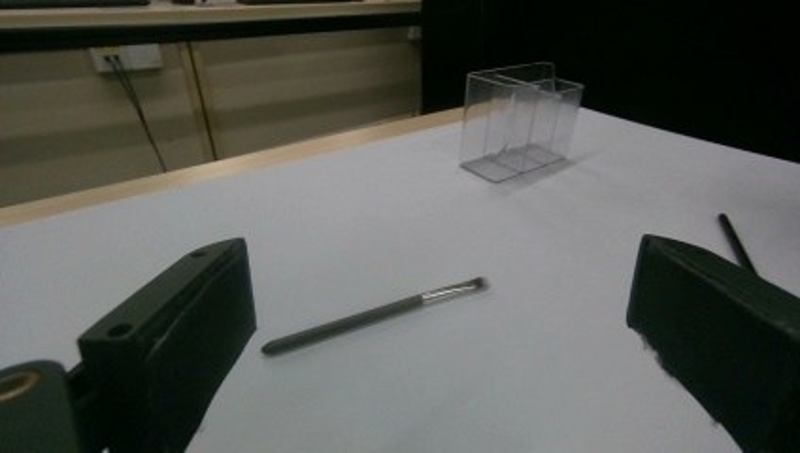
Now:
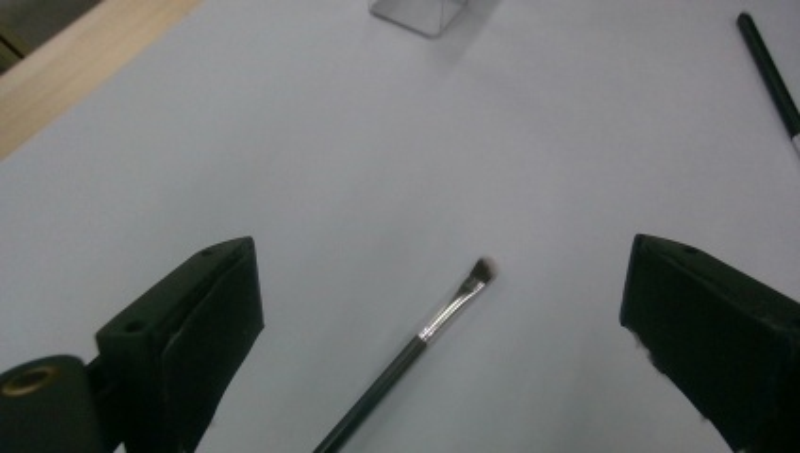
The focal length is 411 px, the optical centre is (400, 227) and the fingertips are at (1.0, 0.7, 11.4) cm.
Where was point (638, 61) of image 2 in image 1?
[634, 220]
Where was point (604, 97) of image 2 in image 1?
[602, 230]
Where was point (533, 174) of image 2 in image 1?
[535, 251]
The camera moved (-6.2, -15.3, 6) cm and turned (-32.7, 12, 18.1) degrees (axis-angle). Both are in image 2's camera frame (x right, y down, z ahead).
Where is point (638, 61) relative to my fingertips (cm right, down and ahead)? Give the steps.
In image 1: (634, 220)
Lens distortion: small
Without the rotation = (634, 220) rotated by (32.7, -12, -18.1) degrees = (516, -106)
Parallax in y = -106 - 61 = -167 px
Pixels from centre = -106 - 227 = -333 px
Depth = (focal length · move down - pixels from centre · move ahead) / parallax = (411 · (-15.3) - (-333) · 6) / (-167) = (-6288.3 - (-1998)) / (-167) = -4290.3 / (-167) = 25.7 cm
Right of the camera ≈ 15.1 cm
Down from the camera ≈ -10.5 cm
From the fingertips = (right, down, depth) - fingertips = (15.1, -10.5, 25.7) - (1.0, 0.7, 11.4) = (14.1, -11.2, 14.3) cm
Between the fingers? no
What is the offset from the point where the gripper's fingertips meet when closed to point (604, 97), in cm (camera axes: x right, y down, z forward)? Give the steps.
In image 1: (602, 230)
Lens distortion: small
Without the rotation = (602, 230) rotated by (32.7, -12, -18.1) degrees = (484, -82)
Parallax in y = -82 - 97 = -179 px
Pixels from centre = -82 - 227 = -309 px
Depth = (focal length · move down - pixels from centre · move ahead) / parallax = (411 · (-15.3) - (-309) · 6) / (-179) = (-6288.3 - (-1854)) / (-179) = -4434.3 / (-179) = 24.8 cm
Right of the camera = (x - centre x) · depth / focal length = (604 - 400) · 24.8 / 411 = 12.3 cm
Down from the camera = (y - centre y) · depth / focal length = (97 - 227) · 24.8 / 411 = -7.8 cm
From the fingertips = (right, down, depth) - fingertips = (12.3, -7.8, 24.8) - (1.0, 0.7, 11.4) = (11.3, -8.5, 13.4) cm
Between the fingers? no
